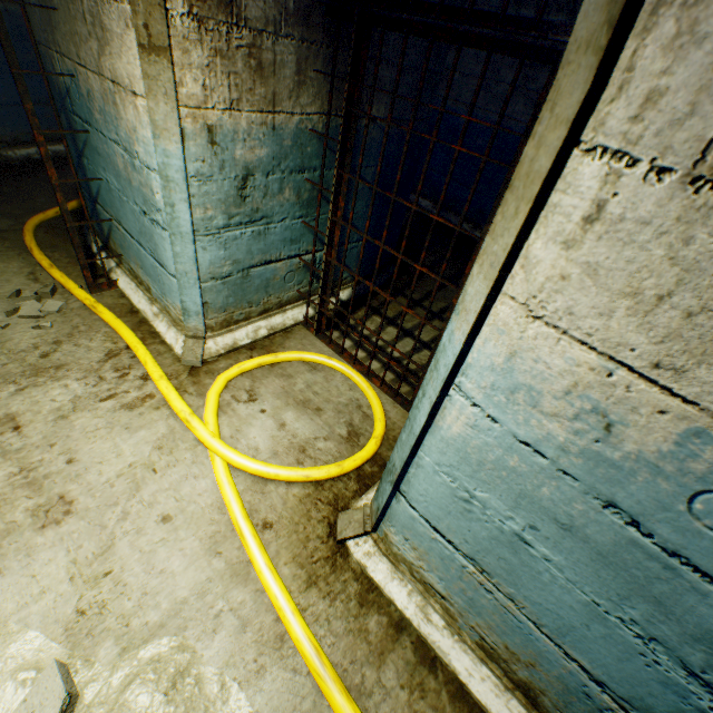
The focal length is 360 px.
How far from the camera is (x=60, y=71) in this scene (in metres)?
2.37

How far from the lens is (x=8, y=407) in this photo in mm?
2141

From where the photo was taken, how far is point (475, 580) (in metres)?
1.37

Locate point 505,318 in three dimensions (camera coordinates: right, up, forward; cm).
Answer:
(37, 10, 89)

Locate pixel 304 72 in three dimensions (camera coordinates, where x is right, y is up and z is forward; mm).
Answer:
(-301, 1650, 2074)

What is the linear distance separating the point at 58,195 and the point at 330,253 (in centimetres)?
195

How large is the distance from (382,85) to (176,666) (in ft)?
11.3

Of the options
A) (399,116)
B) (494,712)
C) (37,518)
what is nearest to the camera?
(494,712)

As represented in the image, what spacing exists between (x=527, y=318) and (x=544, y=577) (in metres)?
0.85

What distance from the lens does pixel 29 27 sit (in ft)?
6.52

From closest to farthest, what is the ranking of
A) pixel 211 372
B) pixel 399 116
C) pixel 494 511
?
pixel 494 511 → pixel 211 372 → pixel 399 116

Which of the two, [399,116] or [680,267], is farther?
[399,116]

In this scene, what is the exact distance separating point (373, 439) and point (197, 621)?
51.0 inches

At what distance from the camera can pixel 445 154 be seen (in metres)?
5.79

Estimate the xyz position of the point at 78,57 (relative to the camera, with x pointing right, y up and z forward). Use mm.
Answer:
(-1617, 1740, 2074)

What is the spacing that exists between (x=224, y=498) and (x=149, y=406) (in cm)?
87

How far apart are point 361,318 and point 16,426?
260 cm

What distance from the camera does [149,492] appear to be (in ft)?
6.31

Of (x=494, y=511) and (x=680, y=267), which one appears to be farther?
(x=494, y=511)

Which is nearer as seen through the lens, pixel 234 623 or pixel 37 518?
pixel 234 623

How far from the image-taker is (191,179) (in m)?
1.98

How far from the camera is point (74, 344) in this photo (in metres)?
2.59

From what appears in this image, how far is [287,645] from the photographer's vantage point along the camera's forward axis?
1555mm
